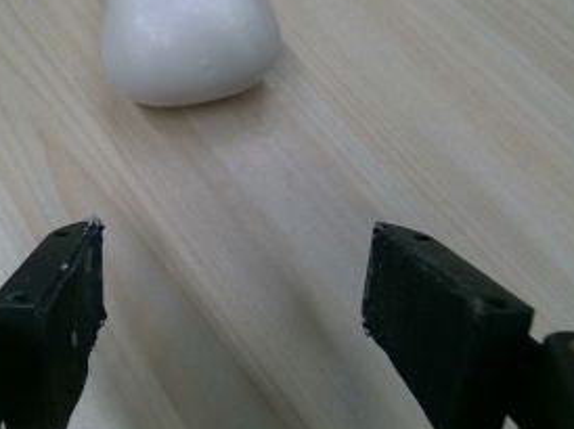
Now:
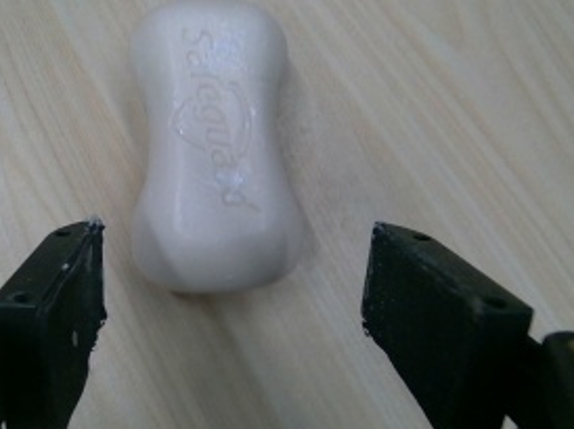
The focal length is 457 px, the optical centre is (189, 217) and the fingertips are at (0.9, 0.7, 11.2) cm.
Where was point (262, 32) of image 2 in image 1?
out of view
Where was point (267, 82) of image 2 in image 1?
out of view
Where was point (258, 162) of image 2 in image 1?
out of view
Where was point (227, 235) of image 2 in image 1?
[192, 16]
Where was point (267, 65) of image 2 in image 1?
out of view
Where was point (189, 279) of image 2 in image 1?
[161, 76]
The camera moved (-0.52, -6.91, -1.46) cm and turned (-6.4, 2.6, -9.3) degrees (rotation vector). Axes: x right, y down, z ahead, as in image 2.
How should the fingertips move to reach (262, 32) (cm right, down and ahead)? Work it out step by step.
Same point in image 1: out of view, so can't triangulate
Depth by eye: about 13.8 cm
Right of the camera = (x - centre x) * depth / focal length = (262 - 189) * 13.8 / 457 = 2.2 cm
Down from the camera = (y - centre y) * depth / focal length = (32 - 217) * 13.8 / 457 = -5.6 cm
From the fingertips = (right, down, depth) - fingertips = (2.2, -5.6, 13.8) - (0.9, 0.7, 11.2) = (1.3, -6.3, 2.6) cm
Between the fingers? no
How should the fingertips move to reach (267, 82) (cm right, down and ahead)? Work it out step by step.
Same point in image 1: out of view, so can't triangulate
Depth by eye: about 13.5 cm
Right of the camera = (x - centre x) * depth / focal length = (267 - 189) * 13.5 / 457 = 2.3 cm
Down from the camera = (y - centre y) * depth / focal length = (82 - 217) * 13.5 / 457 = -4.0 cm
From the fingertips = (right, down, depth) - fingertips = (2.3, -4.0, 13.5) - (0.9, 0.7, 11.2) = (1.4, -4.7, 2.3) cm
Between the fingers? no
